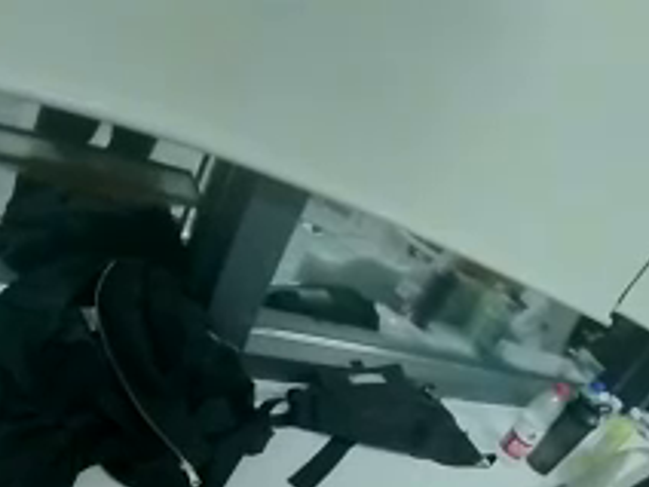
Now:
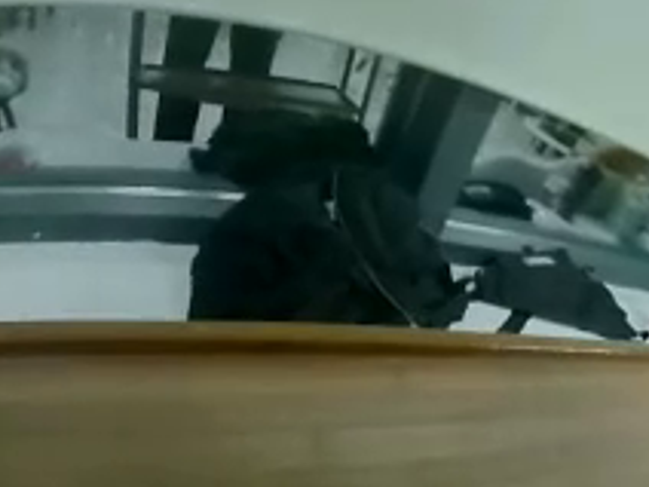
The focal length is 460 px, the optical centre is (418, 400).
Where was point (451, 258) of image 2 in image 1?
[258, 374]
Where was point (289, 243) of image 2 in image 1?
[23, 361]
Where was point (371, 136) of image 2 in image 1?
[185, 230]
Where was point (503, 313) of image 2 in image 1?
[318, 442]
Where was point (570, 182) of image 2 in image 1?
[422, 288]
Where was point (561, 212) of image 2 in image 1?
[414, 319]
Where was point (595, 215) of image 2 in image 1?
[452, 323]
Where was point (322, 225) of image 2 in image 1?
[75, 337]
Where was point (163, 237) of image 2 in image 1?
out of view
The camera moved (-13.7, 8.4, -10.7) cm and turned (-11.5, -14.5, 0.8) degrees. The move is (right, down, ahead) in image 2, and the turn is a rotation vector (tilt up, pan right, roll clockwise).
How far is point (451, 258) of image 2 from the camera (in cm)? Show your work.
In image 1: (258, 374)
Lens distortion: small
Corrected for the turn = (258, 374) rotated by (11.5, 14.5, -0.8) degrees = (377, 284)
Disparity in x = 377 - 451 = -74 px
Pixels from centre = 377 - 418 = -41 px
Depth = (focal length × move right - pixels from centre × move ahead) / disparity = (460 × (-13.7) - (-41) × (-10.7)) / (-74) = (-6302 - 438.7) / (-74) = -6740.7 / (-74) = 91.1 cm
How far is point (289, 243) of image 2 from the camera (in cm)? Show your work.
In image 1: (23, 361)
Lens distortion: too large to triangulate
Depth ≈ 59.2 cm
